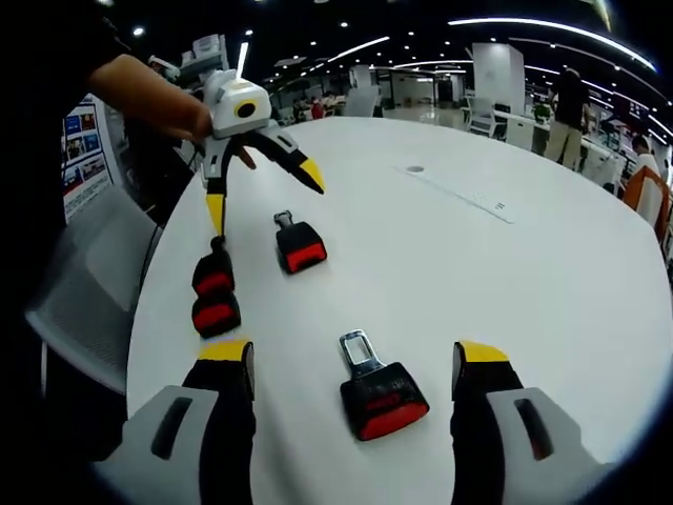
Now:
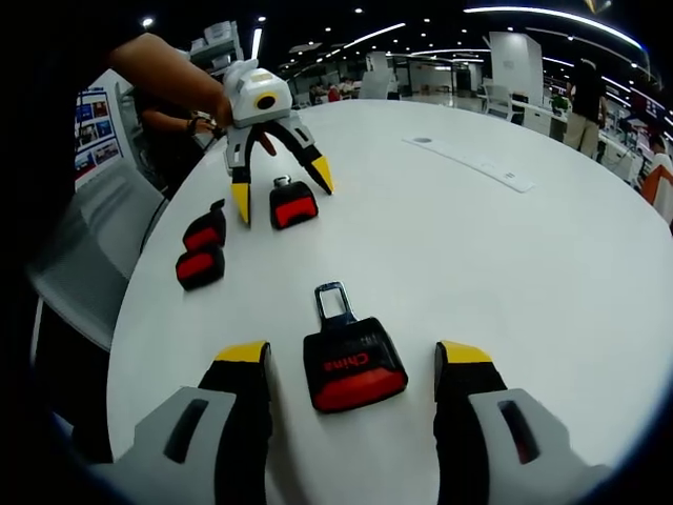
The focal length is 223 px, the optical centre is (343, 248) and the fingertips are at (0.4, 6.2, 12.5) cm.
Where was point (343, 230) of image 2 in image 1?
[352, 275]
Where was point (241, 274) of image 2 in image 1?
[257, 320]
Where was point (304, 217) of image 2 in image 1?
[314, 261]
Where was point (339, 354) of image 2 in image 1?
[374, 396]
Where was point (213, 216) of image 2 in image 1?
[218, 256]
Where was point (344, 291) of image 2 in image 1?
[366, 339]
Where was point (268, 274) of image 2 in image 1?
[287, 322]
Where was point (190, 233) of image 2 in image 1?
[200, 277]
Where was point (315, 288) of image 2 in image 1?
[340, 337]
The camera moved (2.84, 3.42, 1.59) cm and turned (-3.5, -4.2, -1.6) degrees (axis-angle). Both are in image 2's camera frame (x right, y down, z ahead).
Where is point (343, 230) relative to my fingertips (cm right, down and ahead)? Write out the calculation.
Match in image 1: (352, 275)
Lens distortion: small
With the camera's turn undone = (352, 275) rotated by (3.5, 4.2, 1.6) degrees = (368, 262)
Shift in y = 262 - 230 = 32 px
Pixels from centre = 262 - 248 = 14 px
Depth = (focal length × move down - pixels from centre × move ahead) / shift = (223 × 3.42 - 14 × 1.59) / 32 = (762.66 - 22.26) / 32 = 740.4 / 32 = 23.1 cm
Right of the camera = (x - centre x) × depth / focal length = (343 - 343) × 23.1 / 223 = 0.0 cm
Down from the camera = (y - centre y) × depth / focal length = (230 - 248) × 23.1 / 223 = -1.9 cm
From the fingertips = (right, down, depth) - fingertips = (0.0, -1.9, 23.1) - (0.4, 6.2, 12.5) = (-0.4, -8.1, 10.6) cm
Between the fingers? no
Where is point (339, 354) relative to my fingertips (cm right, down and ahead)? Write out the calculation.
Match in image 1: (374, 396)
Lens distortion: too large to triangulate
Depth ≈ 10.5 cm
Right of the camera ≈ -0.2 cm
Down from the camera ≈ 5.4 cm
From the fingertips = (right, down, depth) - fingertips = (-0.2, 5.4, 10.5) - (0.4, 6.2, 12.5) = (-0.6, -0.8, -2.0) cm
Between the fingers? yes
